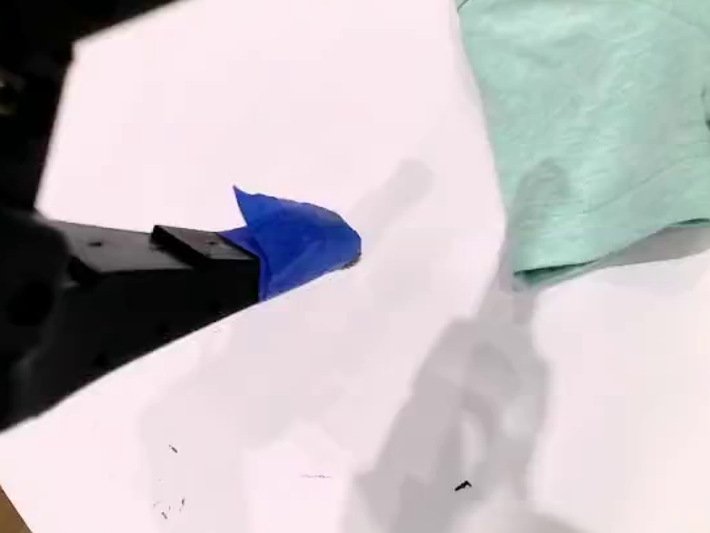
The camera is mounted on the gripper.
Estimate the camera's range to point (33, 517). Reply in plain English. Somewhere near 319 millimetres.
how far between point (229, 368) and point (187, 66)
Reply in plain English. Roughly 157 millimetres in a straight line.
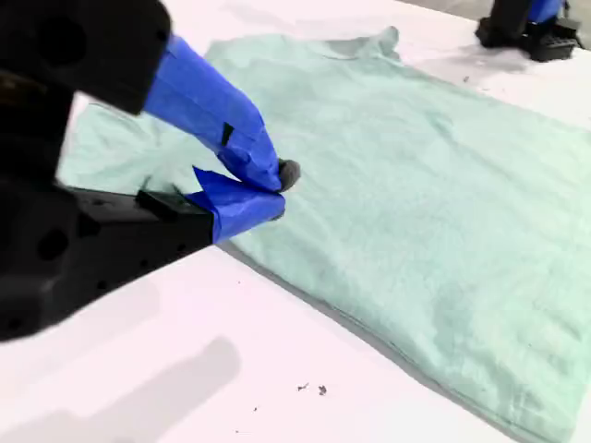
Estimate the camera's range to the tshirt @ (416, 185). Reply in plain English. Somewhere near 211 millimetres.
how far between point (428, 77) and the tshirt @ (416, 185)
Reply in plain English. Roughly 136 millimetres in a straight line.
